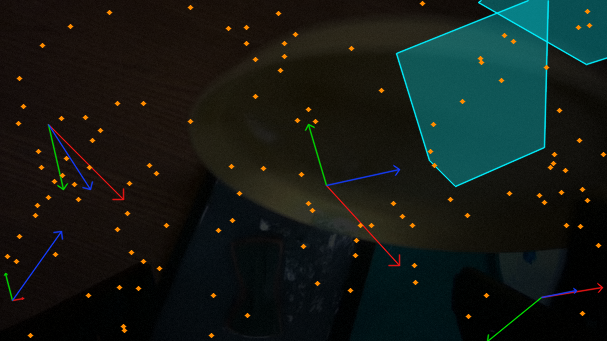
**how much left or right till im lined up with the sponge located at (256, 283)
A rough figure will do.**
5 cm to the left, approximately.

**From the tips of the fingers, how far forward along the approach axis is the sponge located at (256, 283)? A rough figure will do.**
The sponge located at (256, 283) is 16 cm ahead.

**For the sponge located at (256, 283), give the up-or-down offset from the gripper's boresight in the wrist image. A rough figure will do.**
I'd say 17 cm down.

